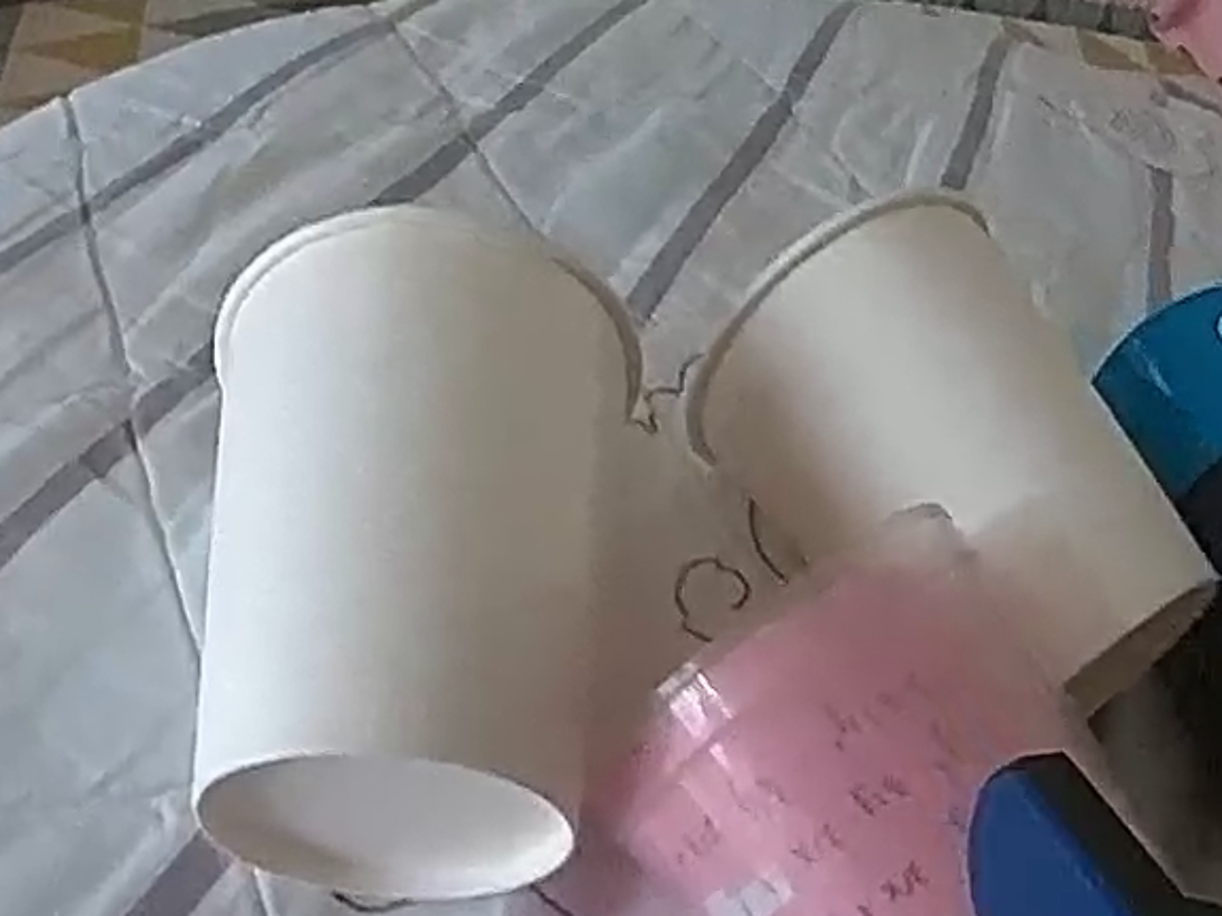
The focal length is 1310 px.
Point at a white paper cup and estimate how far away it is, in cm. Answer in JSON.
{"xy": [430, 383], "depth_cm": 18.3}
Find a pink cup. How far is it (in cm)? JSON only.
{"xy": [795, 787], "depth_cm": 14.9}
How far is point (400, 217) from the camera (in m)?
0.198
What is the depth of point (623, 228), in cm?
32.6
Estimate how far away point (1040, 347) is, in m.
0.210
